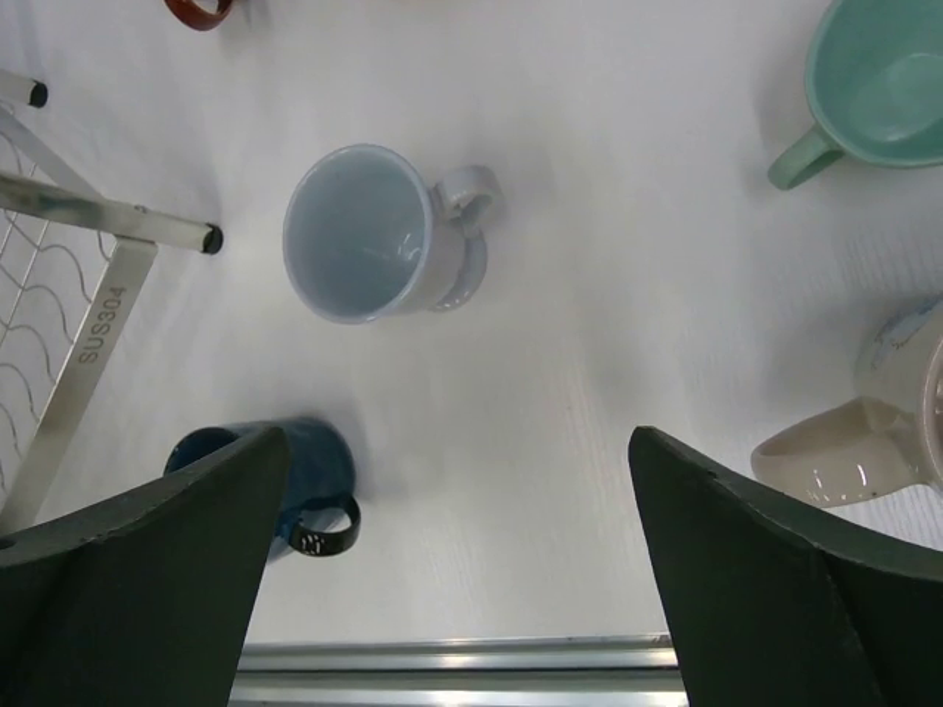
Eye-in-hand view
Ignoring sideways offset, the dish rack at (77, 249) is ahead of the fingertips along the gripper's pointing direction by 263 millimeters.
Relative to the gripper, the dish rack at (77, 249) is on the left.
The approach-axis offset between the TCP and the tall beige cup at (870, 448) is 10 millimeters.
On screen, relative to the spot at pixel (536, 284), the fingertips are lower.
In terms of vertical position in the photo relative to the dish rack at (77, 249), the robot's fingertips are further down.
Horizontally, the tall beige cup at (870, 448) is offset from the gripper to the right.
